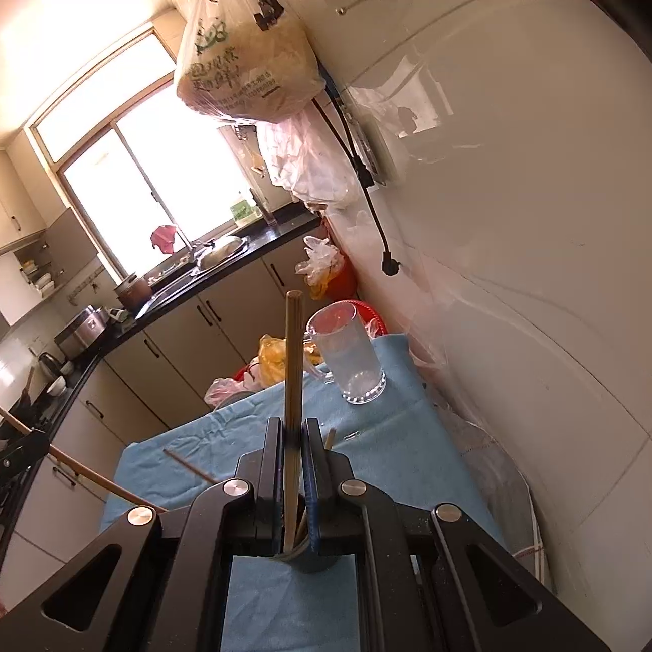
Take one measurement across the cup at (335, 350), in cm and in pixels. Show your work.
True span ≈ 16.8 cm
Opposite edges: (319, 311), (358, 404)
Apparent span = √((358 - 319)² + (404 - 311)²) = 101 px
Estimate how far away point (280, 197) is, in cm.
172.0
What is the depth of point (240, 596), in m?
0.306
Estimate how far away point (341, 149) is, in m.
0.480
